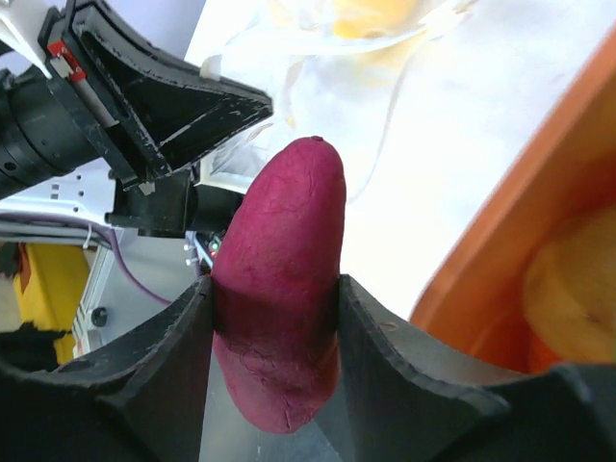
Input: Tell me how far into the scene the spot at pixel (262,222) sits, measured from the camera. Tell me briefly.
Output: The range from the camera to the spot at pixel (262,222) is 0.128 metres.
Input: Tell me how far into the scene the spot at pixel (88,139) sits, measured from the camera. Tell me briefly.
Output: The range from the camera to the spot at pixel (88,139) is 0.218 metres.
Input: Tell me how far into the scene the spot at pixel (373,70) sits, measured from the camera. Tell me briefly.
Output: The range from the camera to the spot at pixel (373,70) is 0.401 metres.
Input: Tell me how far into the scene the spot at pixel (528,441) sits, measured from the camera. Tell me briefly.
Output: The range from the camera to the spot at pixel (528,441) is 0.041 metres.
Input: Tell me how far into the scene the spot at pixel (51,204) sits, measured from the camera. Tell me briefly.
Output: The range from the camera to the spot at pixel (51,204) is 0.425 metres.
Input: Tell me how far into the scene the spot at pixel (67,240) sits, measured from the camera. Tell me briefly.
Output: The range from the camera to the spot at pixel (67,240) is 0.751 metres.
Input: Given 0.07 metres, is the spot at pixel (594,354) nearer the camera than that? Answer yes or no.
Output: no
